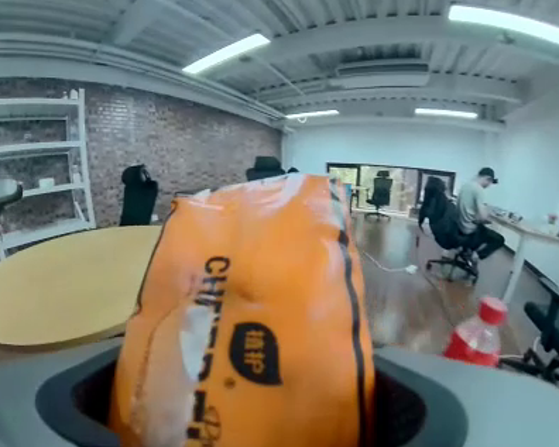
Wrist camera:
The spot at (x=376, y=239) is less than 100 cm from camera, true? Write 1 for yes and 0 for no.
0
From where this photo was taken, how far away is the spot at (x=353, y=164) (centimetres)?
540.2 cm
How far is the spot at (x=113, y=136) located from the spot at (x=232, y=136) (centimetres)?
256.3 cm
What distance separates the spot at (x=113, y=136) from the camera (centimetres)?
219.2 cm
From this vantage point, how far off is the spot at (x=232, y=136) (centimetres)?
437.3 cm
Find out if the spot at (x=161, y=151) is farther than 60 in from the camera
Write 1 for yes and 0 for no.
1
